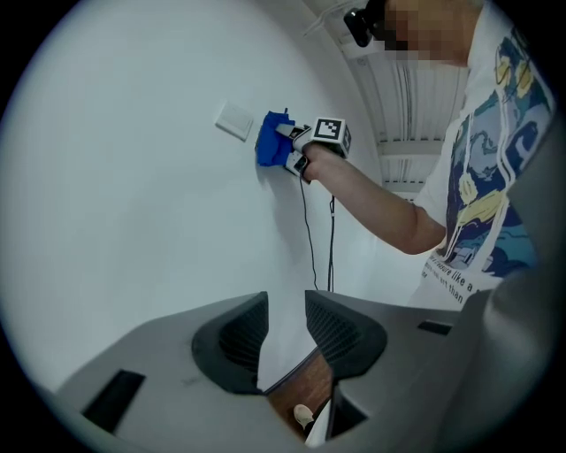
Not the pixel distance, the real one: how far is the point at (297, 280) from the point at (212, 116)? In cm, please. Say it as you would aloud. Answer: fifty-nine centimetres
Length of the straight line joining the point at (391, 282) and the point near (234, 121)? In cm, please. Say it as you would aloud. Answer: two hundred ninety centimetres
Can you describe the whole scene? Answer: A person in a white T-shirt with a colourful print is reaching out to a white wall, holding something blue against it with a hand-held device that has a black-and-white marker on it. A white wall plate is next to the blue item, and cables hang down from the device. The dark jaws of a gripper are in the foreground, with a patch of brown floor visible beyond them.
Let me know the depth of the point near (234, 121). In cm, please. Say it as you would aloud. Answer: twenty-seven centimetres
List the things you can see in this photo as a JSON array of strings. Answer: ["person", "printed T-shirt", "white wall", "white wall plate", "blue cloth", "hand-held device with a black-and-white marker", "cables", "gripper jaws", "brown floor", "ceiling"]
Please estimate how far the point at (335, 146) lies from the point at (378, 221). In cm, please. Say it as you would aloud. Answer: nineteen centimetres
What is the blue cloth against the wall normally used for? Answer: A cloth like that is normally used for wiping and cleaning surfaces.
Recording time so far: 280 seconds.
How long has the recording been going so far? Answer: The recording has been going for 280 seconds so far.
